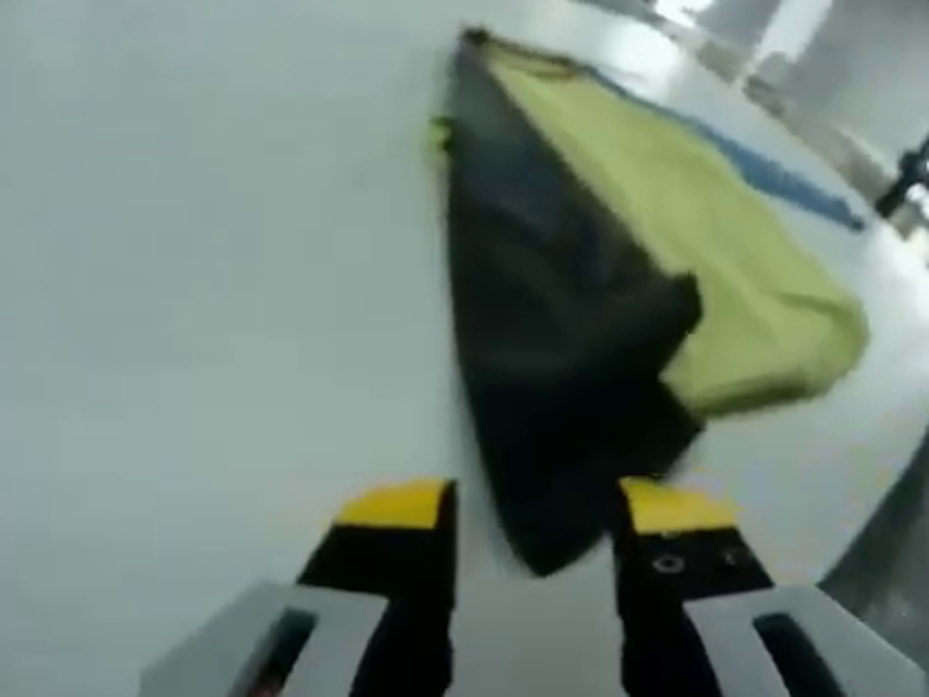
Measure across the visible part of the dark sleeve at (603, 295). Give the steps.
Actual size ≈ 9.4 cm
Opposite edges: (454, 309), (696, 287)
Apparent size = sqrt((696 - 454)^2 + (309 - 287)^2) = 243 px
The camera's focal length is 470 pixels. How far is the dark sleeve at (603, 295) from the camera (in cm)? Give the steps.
Depth = focal length * actual size / apparent size = 470 * 9.4 / 243 = 18.2 cm
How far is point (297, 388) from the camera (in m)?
0.136
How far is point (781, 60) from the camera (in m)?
3.331
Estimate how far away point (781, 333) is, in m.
0.231
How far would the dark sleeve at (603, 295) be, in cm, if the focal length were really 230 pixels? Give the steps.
Depth = focal length * actual size / apparent size = 230 * 9.4 / 243 = 8.9 cm
